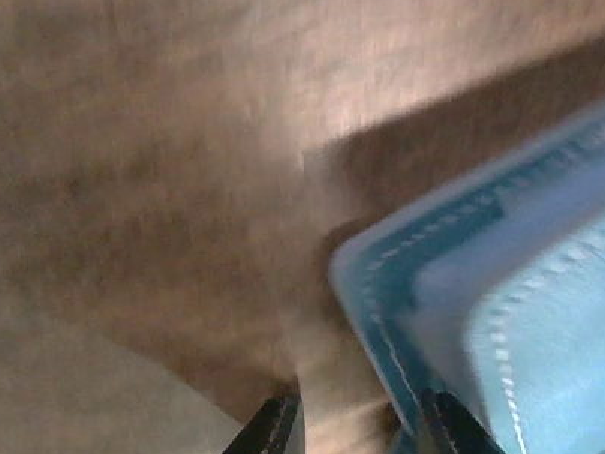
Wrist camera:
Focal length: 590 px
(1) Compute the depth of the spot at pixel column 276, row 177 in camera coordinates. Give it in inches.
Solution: 3.0 inches
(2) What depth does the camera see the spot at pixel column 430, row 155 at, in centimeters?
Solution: 8.0 centimeters
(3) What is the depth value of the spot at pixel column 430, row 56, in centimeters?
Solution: 7.3 centimeters
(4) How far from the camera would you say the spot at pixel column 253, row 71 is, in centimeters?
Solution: 6.8 centimeters
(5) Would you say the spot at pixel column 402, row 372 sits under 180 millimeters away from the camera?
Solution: yes
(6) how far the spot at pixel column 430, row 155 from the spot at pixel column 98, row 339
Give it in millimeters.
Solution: 51 millimeters
